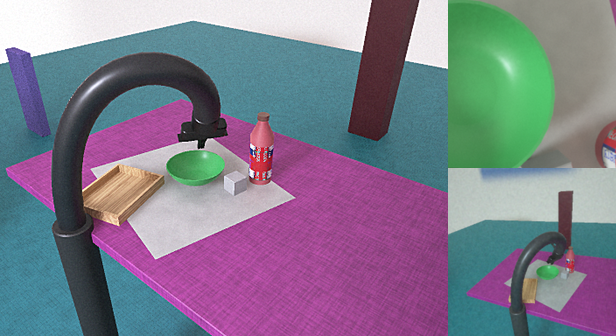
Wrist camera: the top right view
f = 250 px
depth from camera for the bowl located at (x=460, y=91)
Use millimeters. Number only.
249

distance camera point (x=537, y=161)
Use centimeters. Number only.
25.7

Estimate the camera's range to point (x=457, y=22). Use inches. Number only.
8.9

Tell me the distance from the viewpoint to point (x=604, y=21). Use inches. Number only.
11.1

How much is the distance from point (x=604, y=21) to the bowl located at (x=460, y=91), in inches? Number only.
6.4

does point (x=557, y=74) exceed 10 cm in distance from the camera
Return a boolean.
true

